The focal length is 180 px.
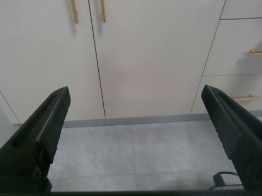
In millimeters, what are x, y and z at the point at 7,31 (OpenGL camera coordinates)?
(-382, 206, -533)

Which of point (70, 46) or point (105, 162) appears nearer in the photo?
point (70, 46)

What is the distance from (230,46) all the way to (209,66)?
9.6 cm

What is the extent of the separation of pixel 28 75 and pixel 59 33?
0.695ft

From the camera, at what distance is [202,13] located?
1.865 feet

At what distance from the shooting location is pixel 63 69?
646 millimetres

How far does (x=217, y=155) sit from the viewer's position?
2.721 ft

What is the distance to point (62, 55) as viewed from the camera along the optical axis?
1.996 feet

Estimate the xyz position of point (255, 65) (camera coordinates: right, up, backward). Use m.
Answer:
(0.489, 0.128, -0.721)

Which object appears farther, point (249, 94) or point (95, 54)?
point (249, 94)

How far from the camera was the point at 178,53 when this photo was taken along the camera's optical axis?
65.3 cm

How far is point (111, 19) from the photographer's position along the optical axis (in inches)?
21.60

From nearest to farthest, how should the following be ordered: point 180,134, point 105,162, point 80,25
point 80,25, point 105,162, point 180,134

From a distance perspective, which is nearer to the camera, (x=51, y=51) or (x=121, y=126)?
(x=51, y=51)

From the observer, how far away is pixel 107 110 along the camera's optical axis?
811mm

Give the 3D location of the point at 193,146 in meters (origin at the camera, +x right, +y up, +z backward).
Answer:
(0.298, -0.235, -0.864)

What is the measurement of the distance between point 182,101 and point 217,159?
0.31 meters

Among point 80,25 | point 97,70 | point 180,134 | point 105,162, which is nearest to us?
point 80,25

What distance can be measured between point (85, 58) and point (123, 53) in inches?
5.27

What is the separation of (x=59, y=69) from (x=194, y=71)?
1.692 feet

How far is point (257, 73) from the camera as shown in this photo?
2.447 ft

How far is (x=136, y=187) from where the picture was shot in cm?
72.5

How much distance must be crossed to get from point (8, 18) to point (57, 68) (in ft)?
0.67
